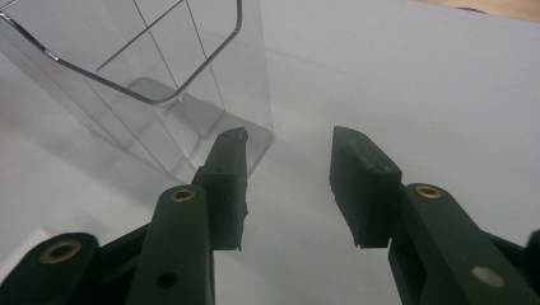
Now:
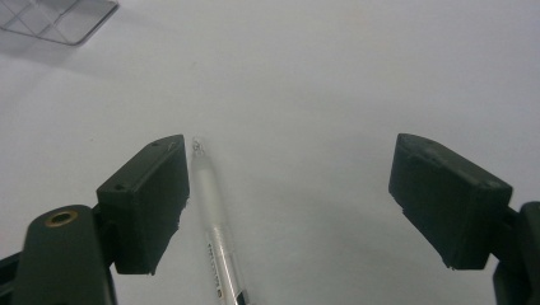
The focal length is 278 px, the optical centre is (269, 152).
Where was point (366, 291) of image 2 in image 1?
out of view
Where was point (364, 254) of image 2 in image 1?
out of view
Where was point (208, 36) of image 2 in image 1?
hidden
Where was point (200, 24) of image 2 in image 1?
hidden
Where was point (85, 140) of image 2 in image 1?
out of view
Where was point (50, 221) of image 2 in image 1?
on the gripper
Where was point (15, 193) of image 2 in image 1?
out of view
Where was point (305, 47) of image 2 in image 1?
out of view
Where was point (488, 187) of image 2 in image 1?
on the gripper
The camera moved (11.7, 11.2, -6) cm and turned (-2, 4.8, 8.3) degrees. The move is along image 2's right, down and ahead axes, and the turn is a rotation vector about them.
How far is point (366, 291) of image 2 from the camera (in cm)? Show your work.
Same point in image 1: out of view, so can't triangulate
Depth by eye ≈ 11.6 cm
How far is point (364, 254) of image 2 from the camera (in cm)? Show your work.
Same point in image 1: out of view, so can't triangulate
Depth by eye ≈ 12.3 cm
